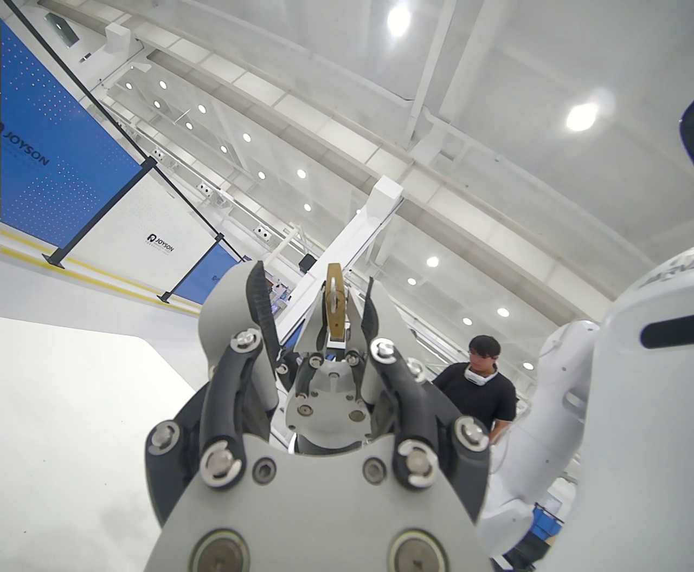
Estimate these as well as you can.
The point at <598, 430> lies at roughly 23 cm from the camera.
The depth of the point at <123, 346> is 56 cm.
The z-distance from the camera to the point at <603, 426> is 23 cm.
